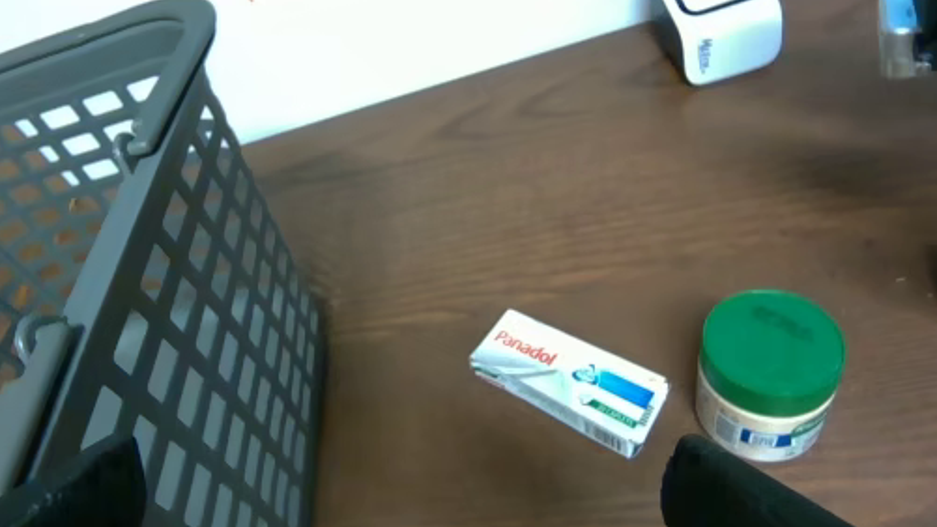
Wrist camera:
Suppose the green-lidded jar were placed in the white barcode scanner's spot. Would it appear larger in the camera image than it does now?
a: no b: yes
a

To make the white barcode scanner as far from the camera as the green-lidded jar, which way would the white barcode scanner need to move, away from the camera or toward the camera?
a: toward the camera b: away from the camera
a

